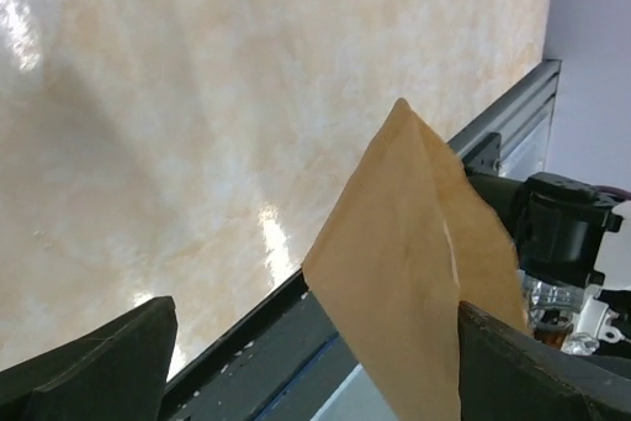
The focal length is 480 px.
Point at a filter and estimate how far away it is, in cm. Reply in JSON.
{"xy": [411, 288], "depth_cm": 15.3}
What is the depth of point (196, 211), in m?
0.245
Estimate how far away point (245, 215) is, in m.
0.274
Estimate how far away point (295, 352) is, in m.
0.351
